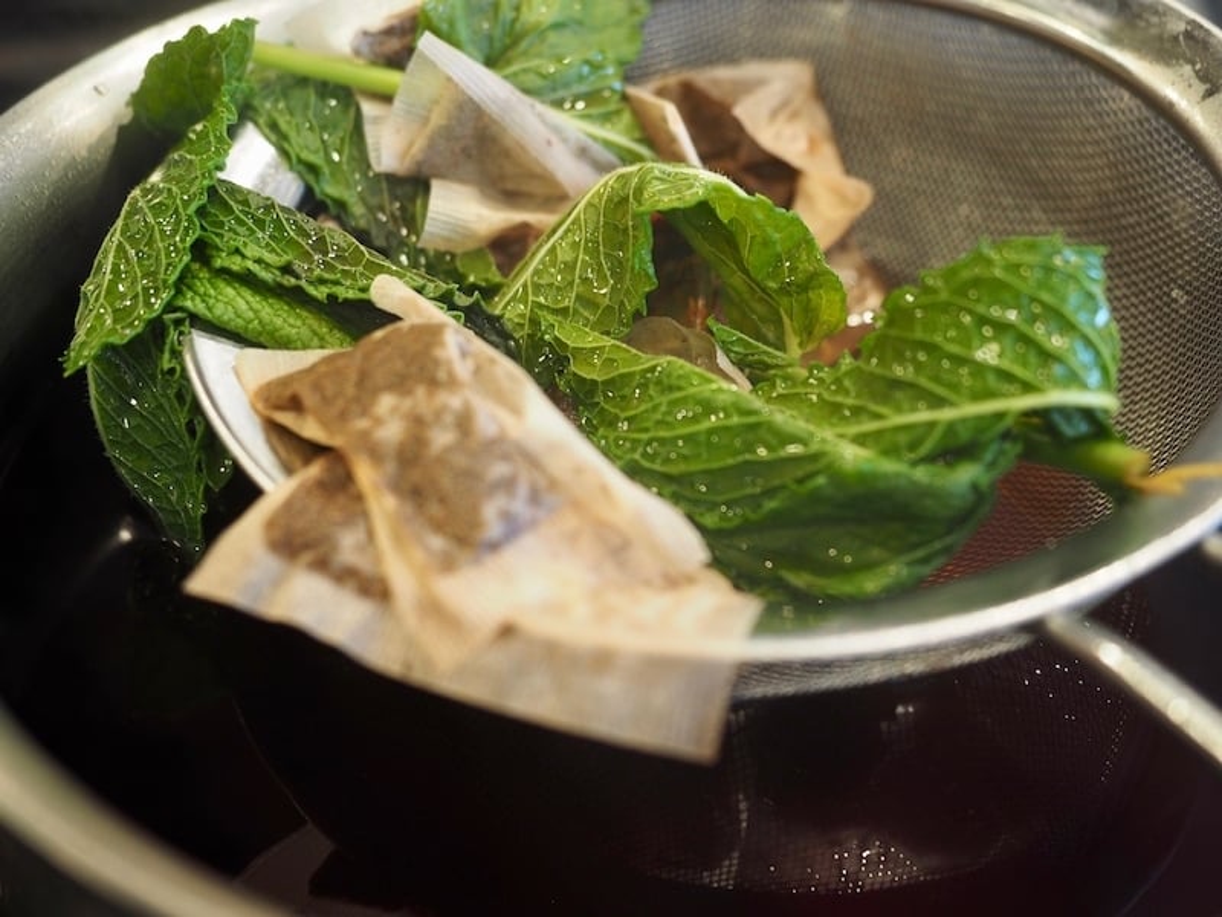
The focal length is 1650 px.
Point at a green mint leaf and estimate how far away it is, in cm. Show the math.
Position in the image: (773, 474)
Endpoints: (558, 382), (952, 552)
Size in pixels = √((952 − 558)² + (552 − 382)²) = 429 px
Physical size ≈ 5.1 cm
Depth = focal length × physical size ÷ size in pixels = 1650 × 5.1 ÷ 429 = 19.6 cm
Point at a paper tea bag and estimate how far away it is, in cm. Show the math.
Position in the image: (480, 544)
Endpoints: (255, 402), (727, 696)
Size in pixels = √((727 − 255)² + (696 − 402)²) = 556 px
Physical size ≈ 5.9 cm
Depth = focal length × physical size ÷ size in pixels = 1650 × 5.9 ÷ 556 = 17.5 cm
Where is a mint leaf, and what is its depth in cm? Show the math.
Position in the image: (817, 425)
Endpoints: (492, 306), (1111, 439)
Size in pixels = √((1111 − 492)² + (439 − 306)²) = 633 px
Physical size ≈ 7.6 cm
Depth = focal length × physical size ÷ size in pixels = 1650 × 7.6 ÷ 633 = 19.8 cm
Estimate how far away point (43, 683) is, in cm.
23.1
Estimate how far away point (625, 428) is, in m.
0.21
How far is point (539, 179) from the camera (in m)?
0.26
